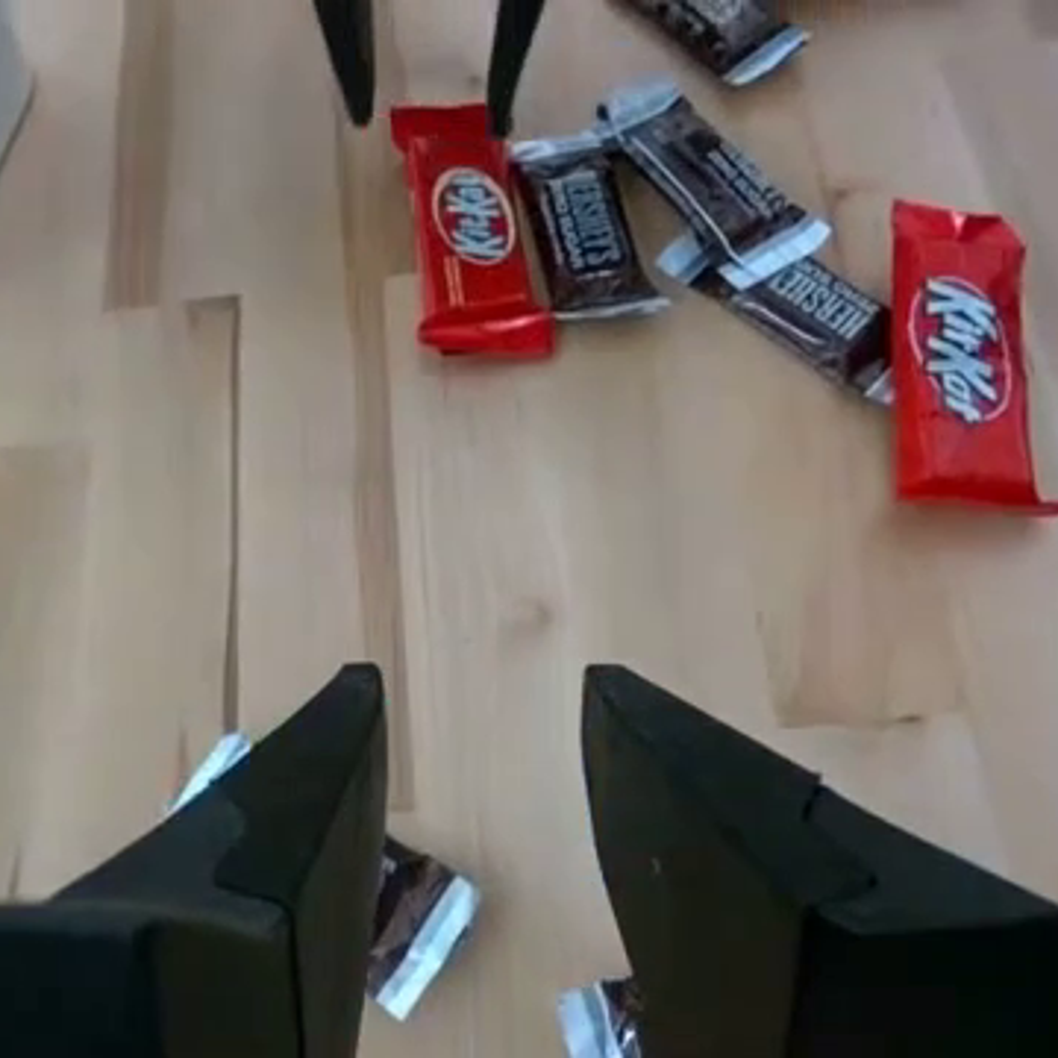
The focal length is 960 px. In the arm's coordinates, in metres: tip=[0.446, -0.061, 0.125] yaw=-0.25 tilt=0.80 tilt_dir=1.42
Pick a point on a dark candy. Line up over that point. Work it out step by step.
Dark candy: pixel (415, 903)
Where the gripper would land: (500, 847)
Offset right in the picture ≈ -0.018 m
Offset up in the picture ≈ -0.013 m
Picture right, in the arm's axes = (cos(yaw), sin(yaw)) = (cos(-0.25), sin(-0.25)) = (0.969, -0.247)
Picture up, in the arm's axes = (-sin(yaw), cos(yaw)) = (0.247, 0.969)
Move = offset right * picture right + offset up * picture up = -0.018 * (0.969, -0.247) + (-0.013) * (0.247, 0.969) = (-0.021, -0.008) m
Target = tip + move = (0.446, -0.061) + (-0.021, -0.008) = (0.425, -0.069) m
Distance to move = sqrt((-0.021)^2 + (-0.008)^2) = 0.022 m
Lined up before the move (within 0.02 m)? 0.022 >= 0.02, so no
